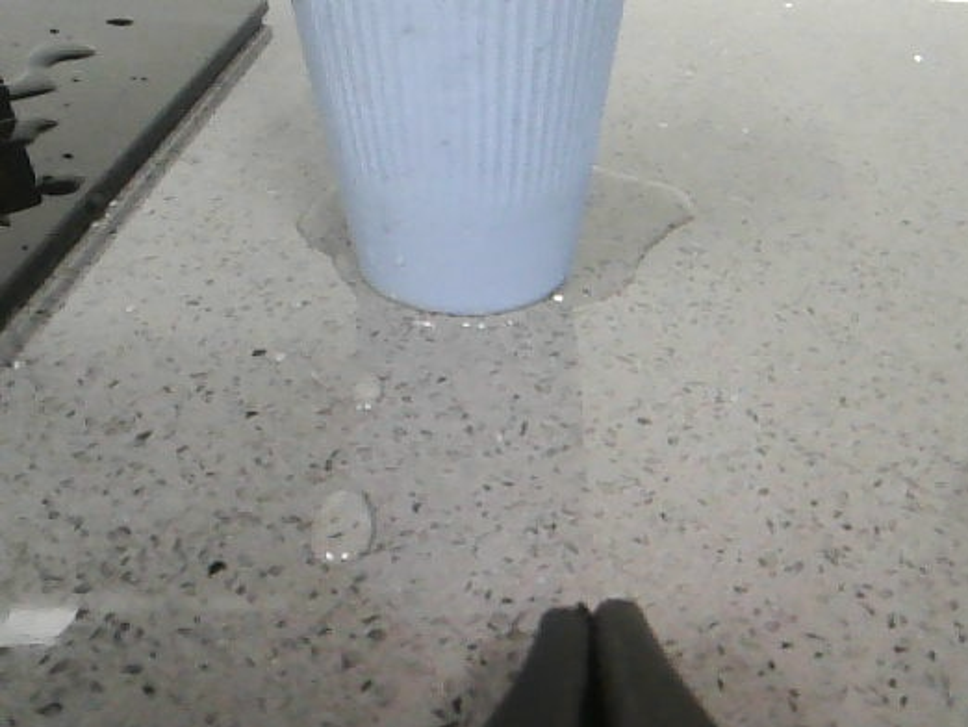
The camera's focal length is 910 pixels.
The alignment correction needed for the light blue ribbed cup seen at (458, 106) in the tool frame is 2.9 centimetres to the left and 6.6 centimetres up.
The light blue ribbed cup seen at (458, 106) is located 12.0 centimetres from the end effector's fingertips.
